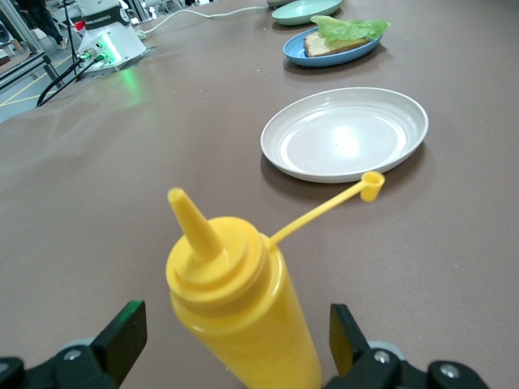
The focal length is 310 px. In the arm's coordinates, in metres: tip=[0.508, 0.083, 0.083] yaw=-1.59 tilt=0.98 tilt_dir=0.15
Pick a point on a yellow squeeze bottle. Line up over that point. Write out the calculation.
Yellow squeeze bottle: at (235, 297)
Spot straight below the gripper: (277, 370)
Offset right in the image ≈ 0.017 m (measured parallel to the ground, though from here the point appears left of the landing spot)
Offset up in the image ≈ -0.028 m (measured parallel to the ground, though from here the point appears above the landing spot)
Image right, in the arm's axes = (cos(yaw), sin(yaw)) = (cos(-1.59), sin(-1.59)) = (-0.019, -1.000)
Image up, in the arm's axes = (-sin(yaw), cos(yaw)) = (1.000, -0.019)
Move = offset right × image right + offset up × image up = 0.017 × (-0.019, -1.000) + (-0.028) × (1.000, -0.019) = (-0.028, -0.016) m
Target = tip + move = (0.508, 0.083) + (-0.028, -0.016) = (0.480, 0.067) m
Distance to move = √((-0.028)² + (-0.016)²) = 0.032 m
Already lined up (within 0.02 m)? 0.032 ≥ 0.02, so no
